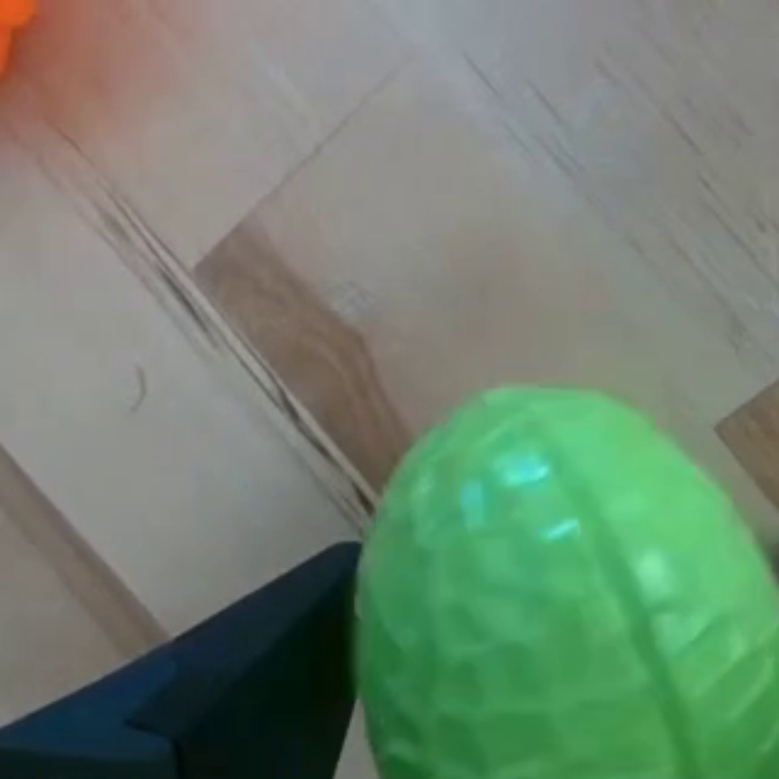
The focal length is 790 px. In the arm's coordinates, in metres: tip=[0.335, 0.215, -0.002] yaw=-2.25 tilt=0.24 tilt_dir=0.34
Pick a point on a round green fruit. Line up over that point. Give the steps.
Round green fruit: at (578, 637)
Going straight down, the gripper lands at: (585, 574)
Offset right in the picture ≈ 0.002 m
Offset up in the picture ≈ 0.007 m, after correcting for the viewing angle (in raw pixels, the point is below the landing spot)
Picture right, in the arm's axes = (cos(yaw), sin(yaw)) = (cos(-2.25), sin(-2.25)) = (-0.628, -0.778)
Picture up, in the arm's axes = (-sin(yaw), cos(yaw)) = (0.778, -0.628)
Move = offset right × picture right + offset up × picture up = 0.002 × (-0.628, -0.778) + 0.007 × (0.778, -0.628) = (0.004, -0.006) m
Target = tip + move = (0.335, 0.215) + (0.004, -0.006) = (0.339, 0.209) m
Length of the move = √(0.004² + (-0.006)²) = 0.007 m
Lined up before the move (within 0.02 m)? 0.007 < 0.02, so yes
